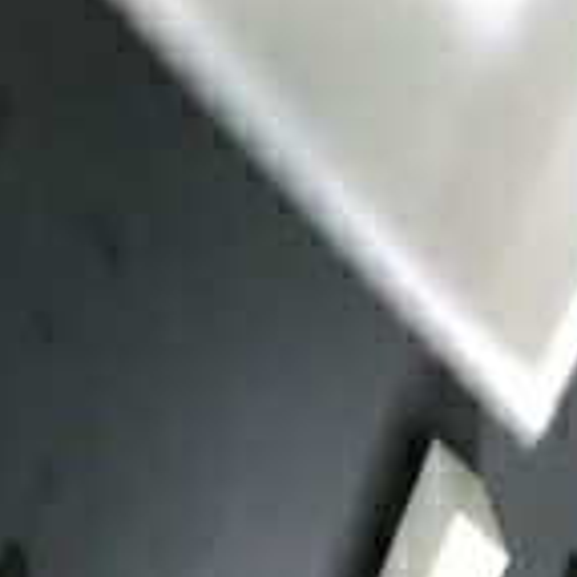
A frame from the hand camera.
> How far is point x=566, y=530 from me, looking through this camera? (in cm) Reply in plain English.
The image puts point x=566, y=530 at a depth of 25 centimeters.
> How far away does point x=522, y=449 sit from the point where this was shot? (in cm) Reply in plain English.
Seen from the camera, point x=522, y=449 lies at a depth of 25 centimeters.
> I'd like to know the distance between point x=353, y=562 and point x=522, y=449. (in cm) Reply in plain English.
The distance from point x=353, y=562 to point x=522, y=449 is 7 centimeters.
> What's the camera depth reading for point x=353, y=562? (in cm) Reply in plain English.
From the lens, point x=353, y=562 is about 25 centimeters away.
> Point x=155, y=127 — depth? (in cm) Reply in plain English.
Point x=155, y=127 has a depth from the camera of 22 centimeters.
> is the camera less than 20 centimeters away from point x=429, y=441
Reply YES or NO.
NO.
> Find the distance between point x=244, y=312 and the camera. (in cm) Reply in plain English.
The range from the camera to point x=244, y=312 is 23 centimeters.
